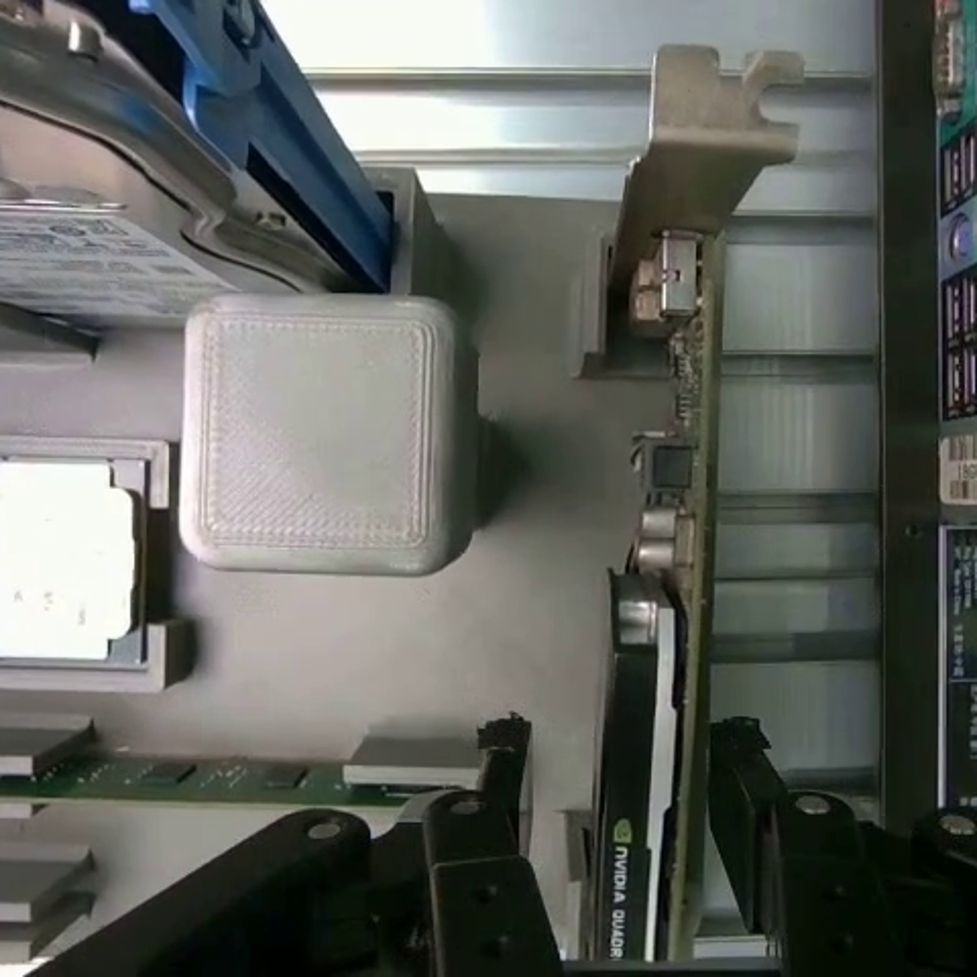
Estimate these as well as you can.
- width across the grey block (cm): 2.9
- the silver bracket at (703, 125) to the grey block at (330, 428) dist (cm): 6.1
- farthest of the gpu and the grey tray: grey tray
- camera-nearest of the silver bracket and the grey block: grey block
